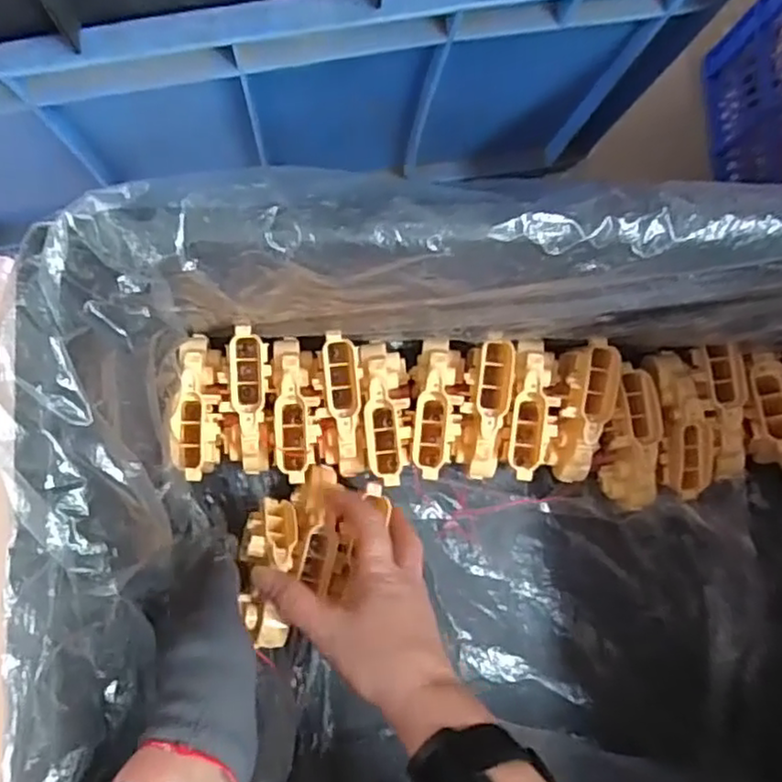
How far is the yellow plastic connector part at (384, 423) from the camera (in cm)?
48.0
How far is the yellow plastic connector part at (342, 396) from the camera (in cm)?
48.2
